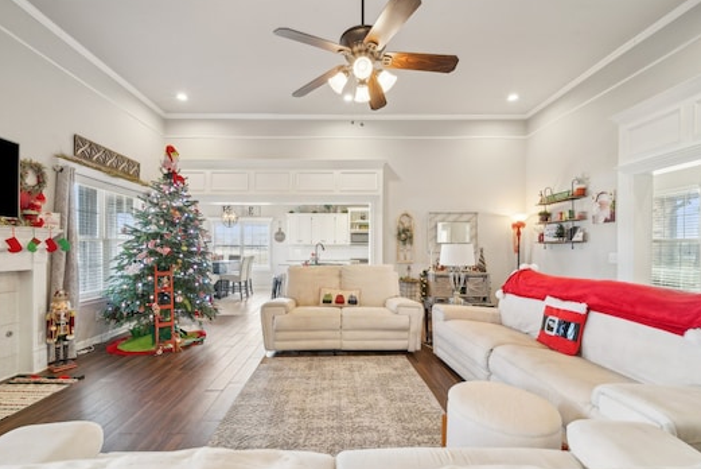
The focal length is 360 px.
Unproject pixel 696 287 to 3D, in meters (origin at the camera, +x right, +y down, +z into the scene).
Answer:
(4.51, 0.71, 4.89)

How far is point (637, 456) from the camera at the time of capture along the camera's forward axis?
3.01 ft

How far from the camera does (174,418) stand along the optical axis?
236 cm

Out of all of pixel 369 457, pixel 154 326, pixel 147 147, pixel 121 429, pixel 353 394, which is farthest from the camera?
pixel 147 147

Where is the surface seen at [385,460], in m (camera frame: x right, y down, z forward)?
(0.10, 0.65, 1.01)

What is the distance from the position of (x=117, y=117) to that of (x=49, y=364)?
2.99m

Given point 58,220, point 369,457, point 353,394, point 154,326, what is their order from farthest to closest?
1. point 154,326
2. point 58,220
3. point 353,394
4. point 369,457

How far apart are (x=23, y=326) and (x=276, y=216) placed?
7257 mm

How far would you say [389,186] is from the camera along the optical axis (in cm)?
587

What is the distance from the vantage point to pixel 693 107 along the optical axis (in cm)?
326

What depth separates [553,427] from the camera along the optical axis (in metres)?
1.47

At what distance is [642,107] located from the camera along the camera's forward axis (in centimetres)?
372

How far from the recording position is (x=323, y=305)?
4.26 metres

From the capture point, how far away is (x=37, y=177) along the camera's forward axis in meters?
3.21

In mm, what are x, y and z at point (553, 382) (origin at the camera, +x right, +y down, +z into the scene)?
(1150, 842, 2061)

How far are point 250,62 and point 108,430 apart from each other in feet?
12.4

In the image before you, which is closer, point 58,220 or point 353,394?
point 353,394

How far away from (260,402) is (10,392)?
1.99m

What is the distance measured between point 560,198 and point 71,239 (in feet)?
19.2

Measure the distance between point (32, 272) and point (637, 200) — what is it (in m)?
6.01

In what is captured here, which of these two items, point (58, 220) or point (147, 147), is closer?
point (58, 220)

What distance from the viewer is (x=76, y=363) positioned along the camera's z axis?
3.37 m

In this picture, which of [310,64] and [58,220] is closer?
[58,220]
